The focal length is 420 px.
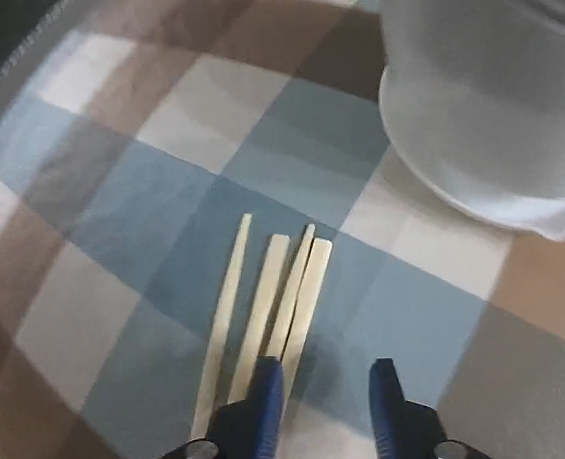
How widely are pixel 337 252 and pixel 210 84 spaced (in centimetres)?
11.0

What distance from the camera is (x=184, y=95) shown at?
0.655 feet

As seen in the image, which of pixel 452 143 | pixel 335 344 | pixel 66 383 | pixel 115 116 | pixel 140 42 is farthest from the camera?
pixel 140 42

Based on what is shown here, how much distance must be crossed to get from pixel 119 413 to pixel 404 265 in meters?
0.12

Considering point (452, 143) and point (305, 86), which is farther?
point (305, 86)

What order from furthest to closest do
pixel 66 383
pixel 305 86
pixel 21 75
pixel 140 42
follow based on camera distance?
pixel 21 75 > pixel 140 42 > pixel 305 86 > pixel 66 383

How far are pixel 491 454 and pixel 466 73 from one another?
0.361 ft

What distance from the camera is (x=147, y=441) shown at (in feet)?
0.45

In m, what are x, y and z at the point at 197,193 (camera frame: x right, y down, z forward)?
(-0.035, -0.015, 0.172)

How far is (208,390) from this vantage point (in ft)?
0.45

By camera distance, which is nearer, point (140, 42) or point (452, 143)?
point (452, 143)

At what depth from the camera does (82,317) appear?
0.16 meters

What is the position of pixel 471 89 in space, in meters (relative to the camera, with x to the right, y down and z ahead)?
(0.042, -0.033, 0.086)

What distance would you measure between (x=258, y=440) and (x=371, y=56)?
16.5cm

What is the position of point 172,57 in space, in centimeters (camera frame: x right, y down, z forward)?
(-6.3, -9.6, 21.7)

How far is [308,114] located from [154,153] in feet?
0.24

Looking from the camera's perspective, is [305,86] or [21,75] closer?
[305,86]

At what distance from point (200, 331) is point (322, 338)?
45 millimetres

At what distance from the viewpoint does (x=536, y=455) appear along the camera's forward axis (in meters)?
0.10

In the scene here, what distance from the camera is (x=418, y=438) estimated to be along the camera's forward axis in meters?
0.08

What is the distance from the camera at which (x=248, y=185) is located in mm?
167

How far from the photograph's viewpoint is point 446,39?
0.08 meters

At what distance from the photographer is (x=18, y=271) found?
186mm
